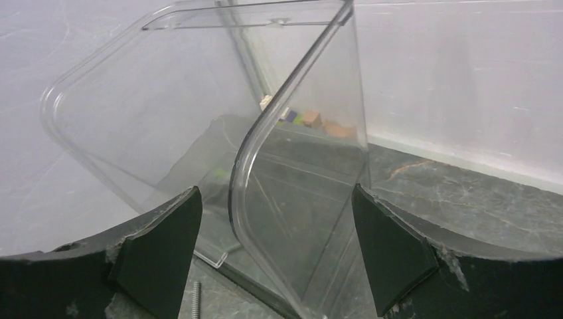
Measure the spot at pixel (228, 67) to the spot at pixel (246, 96), straight line. Give it in m. Answer: 0.088m
Measure the spot at pixel (386, 154) to the spot at pixel (405, 34), straight line. Give it in m. Answer: 0.202m
Measure the spot at pixel (543, 250) to the spot at pixel (115, 141), straight line. Give it in m. Answer: 0.616m
Which is nearer to us in this shot, the spot at pixel (543, 250) or the spot at pixel (115, 141)? Answer: The spot at pixel (543, 250)
Is it the spot at pixel (160, 70) or the spot at pixel (246, 96) that's farther from the camera? Answer: The spot at pixel (246, 96)
Can you tell if the spot at pixel (405, 34) is closer to the camera than the spot at pixel (228, 67)? Answer yes or no. Answer: Yes
